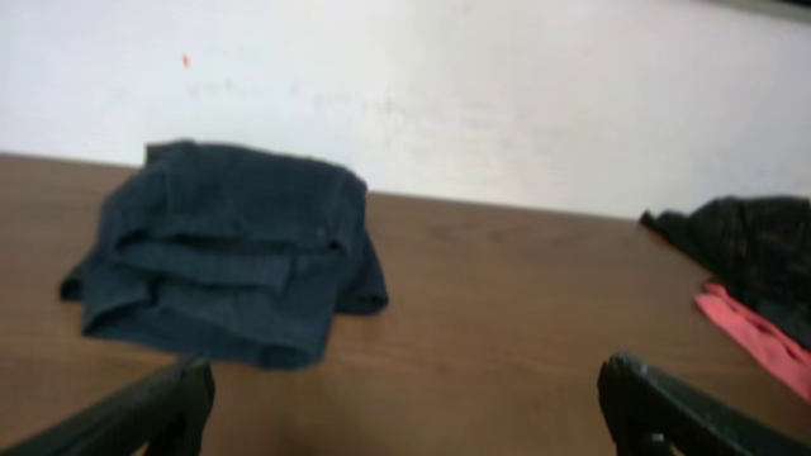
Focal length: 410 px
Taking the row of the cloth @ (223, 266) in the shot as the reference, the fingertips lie below it.
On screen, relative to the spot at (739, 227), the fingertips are lower.
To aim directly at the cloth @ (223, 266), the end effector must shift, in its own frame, down.
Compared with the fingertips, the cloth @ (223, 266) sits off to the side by 18 centimetres left.
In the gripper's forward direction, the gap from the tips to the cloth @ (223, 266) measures 27 centimetres.
